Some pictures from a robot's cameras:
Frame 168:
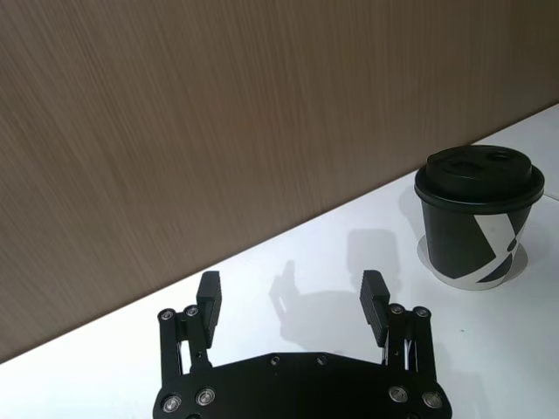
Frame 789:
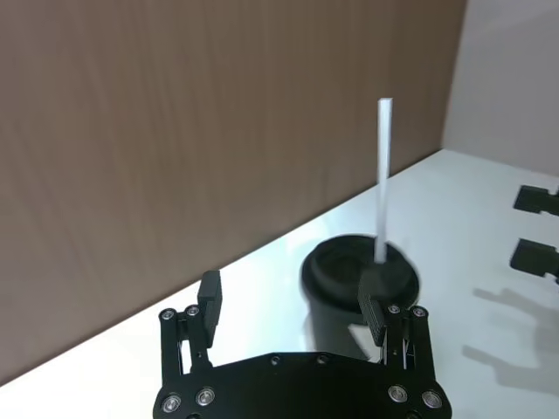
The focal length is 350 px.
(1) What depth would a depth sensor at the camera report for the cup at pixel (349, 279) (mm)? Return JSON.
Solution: {"answer_mm": 241}
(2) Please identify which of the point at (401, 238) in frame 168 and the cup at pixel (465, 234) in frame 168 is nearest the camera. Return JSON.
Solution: {"answer": "cup at pixel (465, 234) in frame 168"}
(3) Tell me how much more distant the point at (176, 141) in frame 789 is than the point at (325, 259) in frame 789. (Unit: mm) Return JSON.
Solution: {"answer_mm": 73}
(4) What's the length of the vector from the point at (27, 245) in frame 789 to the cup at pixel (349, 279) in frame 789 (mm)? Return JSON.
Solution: {"answer_mm": 255}
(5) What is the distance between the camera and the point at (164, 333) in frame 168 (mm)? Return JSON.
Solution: {"answer_mm": 143}
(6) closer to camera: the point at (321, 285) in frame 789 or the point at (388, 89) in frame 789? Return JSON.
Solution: {"answer": "point at (321, 285) in frame 789"}
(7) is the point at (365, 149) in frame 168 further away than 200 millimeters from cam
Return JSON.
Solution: {"answer": true}
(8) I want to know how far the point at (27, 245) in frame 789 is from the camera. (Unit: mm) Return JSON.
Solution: {"answer_mm": 274}
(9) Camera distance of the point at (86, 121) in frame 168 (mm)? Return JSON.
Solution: {"answer_mm": 298}
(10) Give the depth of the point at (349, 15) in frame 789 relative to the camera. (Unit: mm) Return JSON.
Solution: {"answer_mm": 426}
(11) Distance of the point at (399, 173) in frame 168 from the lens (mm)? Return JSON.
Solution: {"answer_mm": 497}
